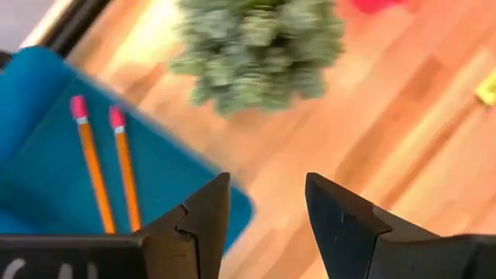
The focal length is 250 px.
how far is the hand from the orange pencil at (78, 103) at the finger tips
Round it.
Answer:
Around 26 centimeters.
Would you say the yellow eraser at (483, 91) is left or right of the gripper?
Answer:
Right.
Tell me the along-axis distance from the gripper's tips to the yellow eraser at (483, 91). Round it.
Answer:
Around 20 centimeters.
